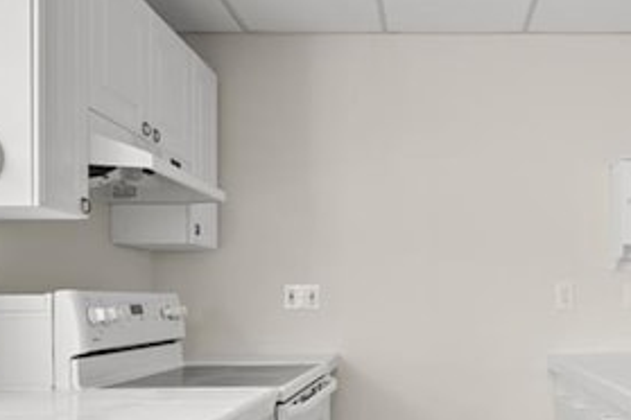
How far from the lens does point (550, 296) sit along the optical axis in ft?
8.85

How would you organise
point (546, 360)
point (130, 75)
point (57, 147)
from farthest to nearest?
point (546, 360)
point (130, 75)
point (57, 147)

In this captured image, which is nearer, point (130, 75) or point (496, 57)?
point (130, 75)

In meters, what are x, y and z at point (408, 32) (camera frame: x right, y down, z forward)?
(0.41, -0.73, 2.92)

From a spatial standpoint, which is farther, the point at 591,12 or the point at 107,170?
the point at 591,12

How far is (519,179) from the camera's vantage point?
2790 mm

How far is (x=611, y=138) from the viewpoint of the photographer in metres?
2.75

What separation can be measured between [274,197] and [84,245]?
2.55 ft

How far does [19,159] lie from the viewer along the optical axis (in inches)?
68.8

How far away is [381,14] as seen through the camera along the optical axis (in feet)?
9.08

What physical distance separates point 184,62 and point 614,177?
1721 millimetres

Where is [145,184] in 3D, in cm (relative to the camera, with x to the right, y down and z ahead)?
(-53, -7, 238)

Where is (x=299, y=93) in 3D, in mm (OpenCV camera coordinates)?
(-43, -477, 2991)

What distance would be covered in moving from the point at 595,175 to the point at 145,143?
5.73ft

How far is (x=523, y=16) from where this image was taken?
8.81 ft

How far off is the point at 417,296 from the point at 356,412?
55 cm

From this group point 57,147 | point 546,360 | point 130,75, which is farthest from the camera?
point 546,360

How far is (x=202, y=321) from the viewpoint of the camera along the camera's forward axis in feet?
9.64

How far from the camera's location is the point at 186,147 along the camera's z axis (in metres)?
2.66

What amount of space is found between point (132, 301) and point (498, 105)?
164cm

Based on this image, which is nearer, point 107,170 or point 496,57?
point 107,170

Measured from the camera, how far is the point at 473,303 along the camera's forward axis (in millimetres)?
2752

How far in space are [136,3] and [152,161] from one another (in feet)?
2.10
